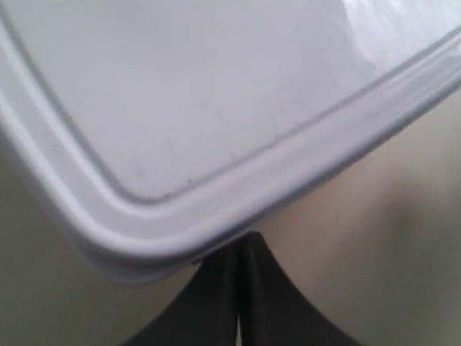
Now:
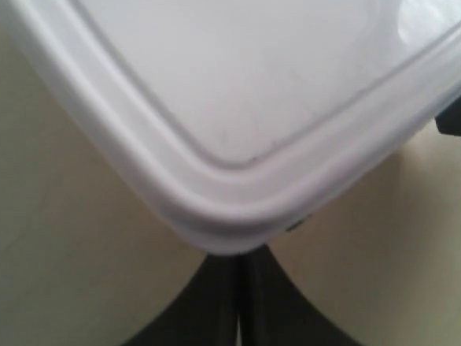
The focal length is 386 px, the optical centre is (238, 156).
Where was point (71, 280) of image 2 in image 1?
out of view
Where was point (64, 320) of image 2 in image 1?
out of view
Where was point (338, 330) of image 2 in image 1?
on the gripper
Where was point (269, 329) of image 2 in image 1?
on the gripper
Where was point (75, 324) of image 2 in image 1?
out of view
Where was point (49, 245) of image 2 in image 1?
out of view
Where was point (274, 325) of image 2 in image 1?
on the gripper
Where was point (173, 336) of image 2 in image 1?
on the gripper
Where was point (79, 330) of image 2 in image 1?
out of view
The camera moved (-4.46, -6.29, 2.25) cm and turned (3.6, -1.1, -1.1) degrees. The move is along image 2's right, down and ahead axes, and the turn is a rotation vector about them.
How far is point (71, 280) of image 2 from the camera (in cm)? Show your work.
Same point in image 1: out of view, so can't triangulate
Estimated depth: about 13.1 cm
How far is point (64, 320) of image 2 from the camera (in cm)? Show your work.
Same point in image 1: out of view, so can't triangulate
Estimated depth: about 12.7 cm
